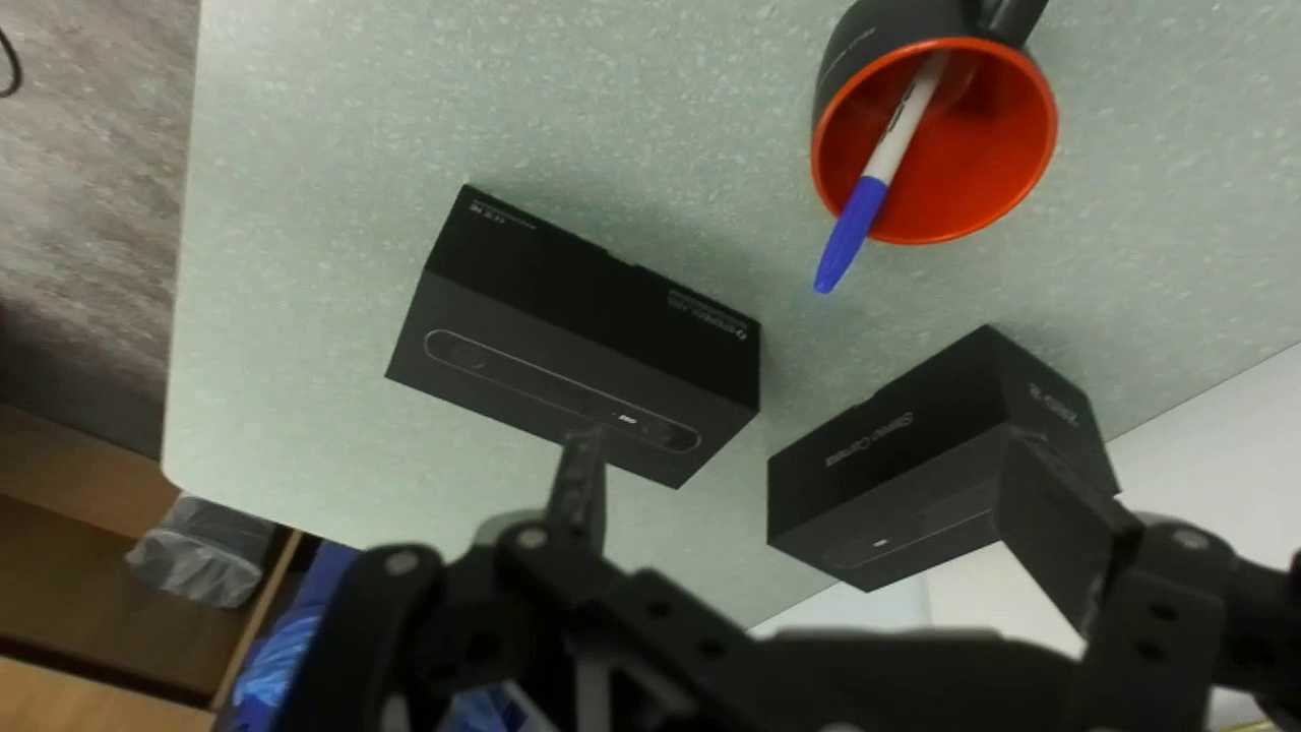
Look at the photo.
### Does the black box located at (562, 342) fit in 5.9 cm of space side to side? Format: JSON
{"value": false}

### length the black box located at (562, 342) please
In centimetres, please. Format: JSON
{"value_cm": 20.0}

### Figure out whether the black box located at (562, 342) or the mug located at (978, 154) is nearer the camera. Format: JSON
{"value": "mug"}

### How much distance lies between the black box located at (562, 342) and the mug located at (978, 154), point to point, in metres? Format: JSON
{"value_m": 0.222}

